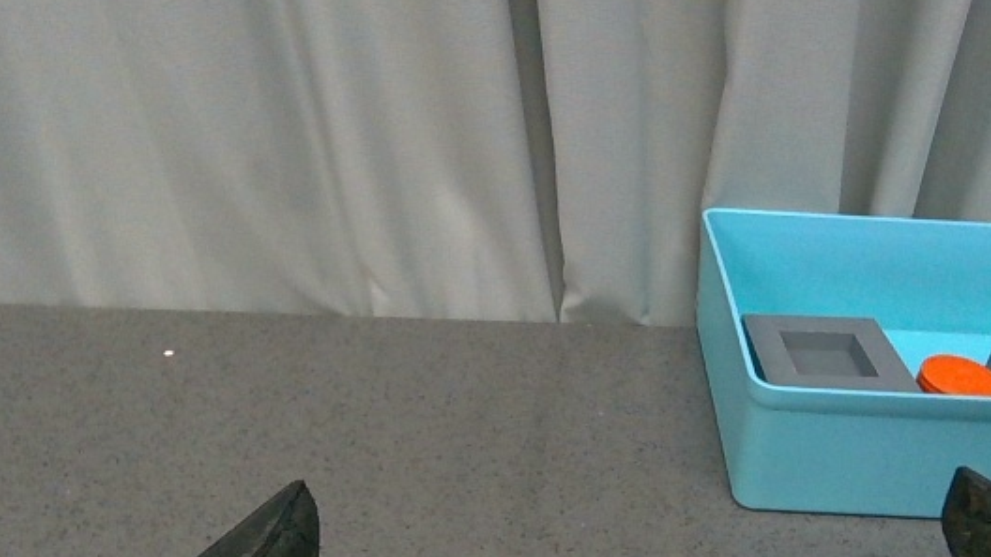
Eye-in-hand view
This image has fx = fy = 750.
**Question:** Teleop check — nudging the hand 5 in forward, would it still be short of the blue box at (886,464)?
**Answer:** yes

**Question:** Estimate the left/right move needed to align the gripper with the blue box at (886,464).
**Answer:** 7.4 in right

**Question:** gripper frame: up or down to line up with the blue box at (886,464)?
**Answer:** down

